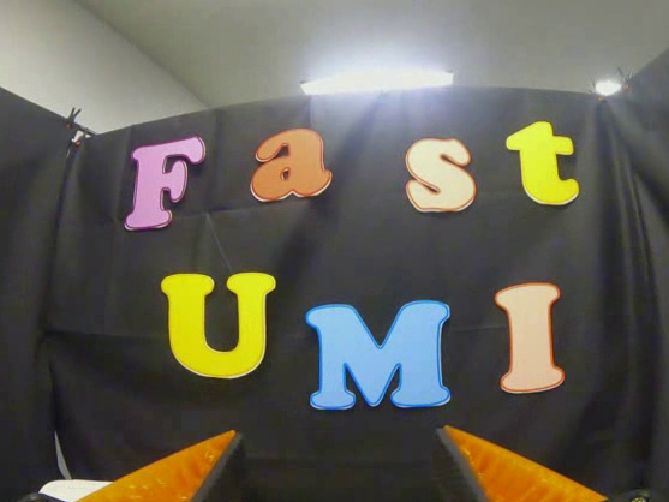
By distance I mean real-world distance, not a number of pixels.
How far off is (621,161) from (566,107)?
0.891 feet

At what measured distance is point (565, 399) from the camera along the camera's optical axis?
2.528 feet

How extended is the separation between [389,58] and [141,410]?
2864 millimetres

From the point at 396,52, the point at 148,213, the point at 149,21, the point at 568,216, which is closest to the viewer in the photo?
the point at 568,216

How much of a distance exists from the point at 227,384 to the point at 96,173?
2.984ft

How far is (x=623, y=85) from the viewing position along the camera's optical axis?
795mm

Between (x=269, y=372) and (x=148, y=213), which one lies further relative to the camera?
(x=148, y=213)

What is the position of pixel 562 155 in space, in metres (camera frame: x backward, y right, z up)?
(-0.945, 0.655, 0.324)

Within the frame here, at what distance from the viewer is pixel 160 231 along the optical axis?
3.381 ft

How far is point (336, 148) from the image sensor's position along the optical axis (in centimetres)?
102.9

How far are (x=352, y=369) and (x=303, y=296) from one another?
235 mm

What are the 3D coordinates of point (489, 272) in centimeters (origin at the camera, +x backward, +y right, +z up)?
(-89.6, 38.2, -5.5)

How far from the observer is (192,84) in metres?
2.885

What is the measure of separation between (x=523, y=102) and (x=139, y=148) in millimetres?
1228

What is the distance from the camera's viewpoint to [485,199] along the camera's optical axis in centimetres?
94.7

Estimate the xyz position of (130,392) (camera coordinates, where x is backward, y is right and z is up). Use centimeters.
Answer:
(-91.7, -58.4, -44.5)

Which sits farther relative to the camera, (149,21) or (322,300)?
(149,21)

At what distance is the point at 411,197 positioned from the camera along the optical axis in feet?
3.184

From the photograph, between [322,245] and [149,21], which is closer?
[322,245]

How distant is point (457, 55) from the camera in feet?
7.902

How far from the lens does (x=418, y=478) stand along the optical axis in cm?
79.0

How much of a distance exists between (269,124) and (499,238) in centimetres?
74.1

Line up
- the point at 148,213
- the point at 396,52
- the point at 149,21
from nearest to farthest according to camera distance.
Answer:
the point at 148,213, the point at 149,21, the point at 396,52
